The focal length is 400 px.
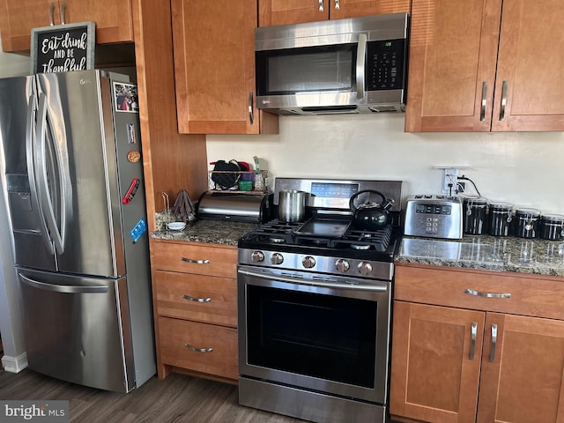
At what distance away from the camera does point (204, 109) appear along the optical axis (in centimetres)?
223

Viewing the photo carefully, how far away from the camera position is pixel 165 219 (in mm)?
2188

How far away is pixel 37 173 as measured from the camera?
1951 mm

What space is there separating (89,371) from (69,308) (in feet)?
1.18

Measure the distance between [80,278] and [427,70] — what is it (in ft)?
6.47

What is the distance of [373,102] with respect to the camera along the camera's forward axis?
1.89 metres

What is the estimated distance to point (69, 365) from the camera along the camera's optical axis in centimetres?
218

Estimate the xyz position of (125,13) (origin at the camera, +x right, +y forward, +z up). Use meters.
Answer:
(-0.77, 1.98, 0.98)

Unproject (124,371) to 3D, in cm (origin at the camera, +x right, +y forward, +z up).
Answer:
(-83, 210, -84)

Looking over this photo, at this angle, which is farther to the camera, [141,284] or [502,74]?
[141,284]

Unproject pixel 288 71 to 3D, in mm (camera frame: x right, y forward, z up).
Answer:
(33, 2016, 703)

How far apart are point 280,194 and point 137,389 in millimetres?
1330

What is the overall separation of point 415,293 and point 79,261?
162 cm

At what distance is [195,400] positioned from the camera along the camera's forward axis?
2.11 m

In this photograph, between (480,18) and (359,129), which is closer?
(480,18)

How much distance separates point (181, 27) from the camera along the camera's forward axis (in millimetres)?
2172

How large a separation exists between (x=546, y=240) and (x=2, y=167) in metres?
2.77

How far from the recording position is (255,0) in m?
2.04

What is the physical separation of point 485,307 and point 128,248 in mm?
1684

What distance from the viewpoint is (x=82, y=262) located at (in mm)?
2018

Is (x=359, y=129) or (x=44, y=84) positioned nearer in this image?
(x=44, y=84)
